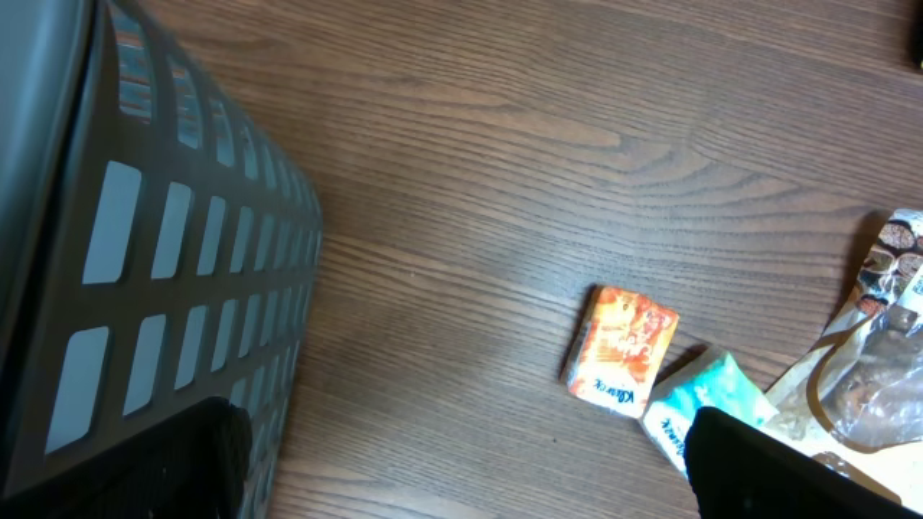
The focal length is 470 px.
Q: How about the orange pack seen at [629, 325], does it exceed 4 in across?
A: no
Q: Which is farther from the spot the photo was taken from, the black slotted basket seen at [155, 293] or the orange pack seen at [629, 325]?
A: Ranking the black slotted basket seen at [155, 293] and the orange pack seen at [629, 325] by depth, the farther comes out as the orange pack.
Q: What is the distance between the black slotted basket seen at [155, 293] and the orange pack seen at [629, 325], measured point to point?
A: Measured in 3D, the distance from the black slotted basket seen at [155, 293] to the orange pack seen at [629, 325] is 26.5 cm.
